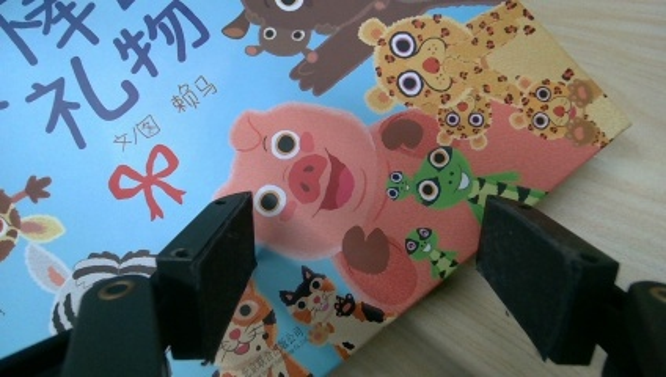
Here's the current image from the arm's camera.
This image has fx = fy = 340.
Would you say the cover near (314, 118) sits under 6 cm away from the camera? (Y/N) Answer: N.
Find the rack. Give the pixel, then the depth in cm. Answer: There isn't a rack in this view.
